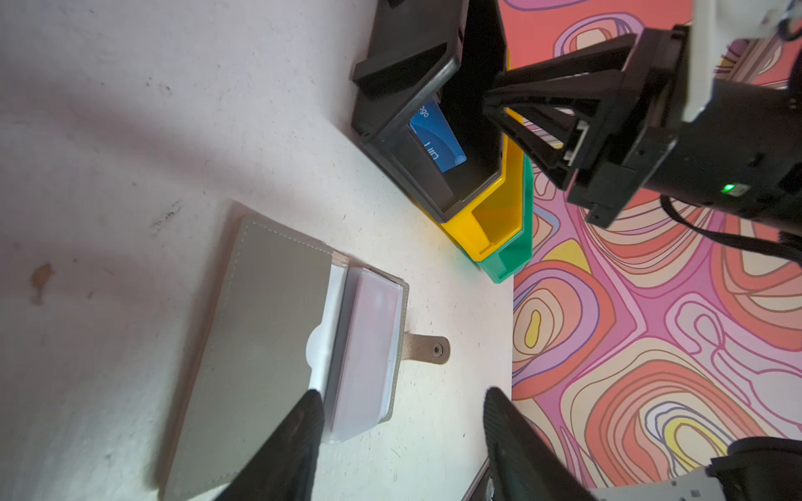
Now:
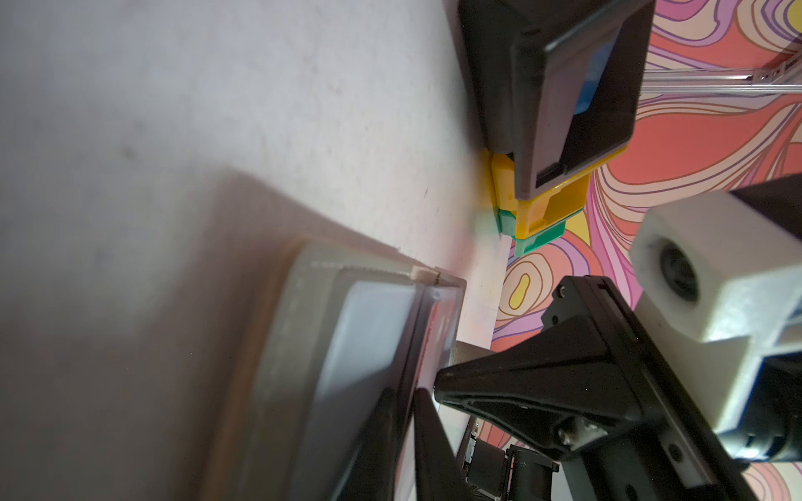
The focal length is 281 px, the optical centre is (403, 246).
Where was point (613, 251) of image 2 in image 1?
[615, 275]
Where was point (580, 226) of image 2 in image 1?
[577, 257]
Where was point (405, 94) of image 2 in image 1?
[311, 169]
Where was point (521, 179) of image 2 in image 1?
[428, 208]
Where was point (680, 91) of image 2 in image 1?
hidden
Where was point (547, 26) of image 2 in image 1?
[377, 130]
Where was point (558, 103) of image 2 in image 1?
[409, 160]
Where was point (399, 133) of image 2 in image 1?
[311, 186]
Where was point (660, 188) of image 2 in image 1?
[646, 210]
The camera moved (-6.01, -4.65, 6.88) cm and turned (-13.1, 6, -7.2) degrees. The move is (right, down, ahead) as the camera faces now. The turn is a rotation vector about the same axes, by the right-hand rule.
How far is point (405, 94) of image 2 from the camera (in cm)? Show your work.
Match in image 1: (311, 169)
Lens distortion: small, but non-square pixels can throw off triangulation
Depth by eye ≈ 6.9 cm
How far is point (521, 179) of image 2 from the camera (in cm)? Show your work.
Match in image 1: (428, 208)
Lens distortion: small
Without the rotation = (428, 208) rotated by (13.1, -6, 7.2) degrees = (408, 142)
Parallax in x = 408 - 521 = -113 px
Pixels from centre = 408 - 403 = 5 px
Depth = (focal length · move right - pixels from centre · move ahead) / parallax = (281 · (-6.01) - 5 · 6.88) / (-113) = (-1688.81 - 34.4) / (-113) = -1723.21 / (-113) = 15.2 cm
